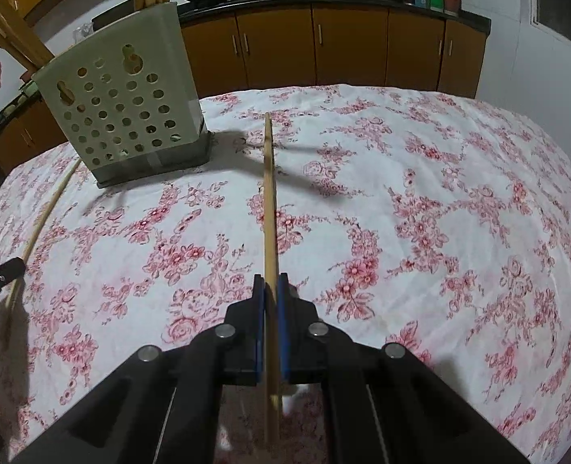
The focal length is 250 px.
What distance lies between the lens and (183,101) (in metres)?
0.161

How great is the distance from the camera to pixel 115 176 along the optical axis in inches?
7.98

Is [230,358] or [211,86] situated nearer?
[230,358]

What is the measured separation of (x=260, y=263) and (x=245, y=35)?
131.0 cm

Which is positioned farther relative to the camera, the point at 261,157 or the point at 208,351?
the point at 261,157

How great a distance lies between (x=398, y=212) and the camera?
6.36 inches

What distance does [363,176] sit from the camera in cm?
18.6

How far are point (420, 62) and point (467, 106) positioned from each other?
4.017ft

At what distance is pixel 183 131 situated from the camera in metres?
0.182

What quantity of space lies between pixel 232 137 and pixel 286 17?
3.854 feet

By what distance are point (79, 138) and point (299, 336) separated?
0.240m

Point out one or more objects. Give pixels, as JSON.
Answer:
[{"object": "white wall", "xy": [534, 58]}]

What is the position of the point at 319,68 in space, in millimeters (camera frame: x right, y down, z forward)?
(197, -885, 1135)

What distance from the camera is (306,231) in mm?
157

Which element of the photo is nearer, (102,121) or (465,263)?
(465,263)

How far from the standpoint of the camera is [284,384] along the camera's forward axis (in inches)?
4.07

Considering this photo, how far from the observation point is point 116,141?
17.3 centimetres

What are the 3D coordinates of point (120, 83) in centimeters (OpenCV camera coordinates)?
(-12.2, -11.1, 13.0)
